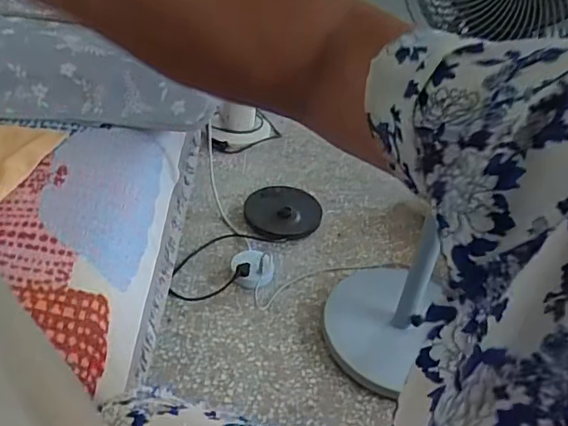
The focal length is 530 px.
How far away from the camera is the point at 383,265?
4.243 feet

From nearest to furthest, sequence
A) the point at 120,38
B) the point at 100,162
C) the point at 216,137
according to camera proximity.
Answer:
the point at 120,38, the point at 100,162, the point at 216,137

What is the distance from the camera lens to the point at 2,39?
83.1 centimetres

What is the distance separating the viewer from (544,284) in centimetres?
22.8

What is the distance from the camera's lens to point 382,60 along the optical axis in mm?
302

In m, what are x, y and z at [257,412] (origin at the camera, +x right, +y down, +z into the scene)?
(-0.050, 0.369, 0.979)

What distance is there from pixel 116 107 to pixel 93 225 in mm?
257

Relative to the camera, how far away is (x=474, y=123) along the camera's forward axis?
266 mm

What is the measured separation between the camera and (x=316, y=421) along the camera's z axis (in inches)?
38.43

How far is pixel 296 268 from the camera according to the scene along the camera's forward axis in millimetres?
1264

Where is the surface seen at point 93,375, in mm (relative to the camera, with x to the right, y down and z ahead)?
(-209, 177, 579)

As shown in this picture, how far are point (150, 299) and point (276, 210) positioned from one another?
2.065 feet

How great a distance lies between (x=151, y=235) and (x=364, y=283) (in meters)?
0.542

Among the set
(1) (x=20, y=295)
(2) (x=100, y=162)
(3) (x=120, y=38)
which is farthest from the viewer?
(2) (x=100, y=162)

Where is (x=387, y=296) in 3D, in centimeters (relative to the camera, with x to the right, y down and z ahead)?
(22.1, 17.7, 112.5)

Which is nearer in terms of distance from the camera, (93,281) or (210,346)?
(93,281)

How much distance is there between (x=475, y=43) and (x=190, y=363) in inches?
35.49

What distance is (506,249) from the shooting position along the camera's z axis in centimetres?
26.7

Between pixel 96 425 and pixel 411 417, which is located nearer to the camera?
pixel 411 417

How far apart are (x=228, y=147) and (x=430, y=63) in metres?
1.355

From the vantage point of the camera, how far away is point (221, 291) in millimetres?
1188

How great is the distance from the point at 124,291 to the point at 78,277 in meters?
0.070

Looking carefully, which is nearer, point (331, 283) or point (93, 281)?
point (93, 281)
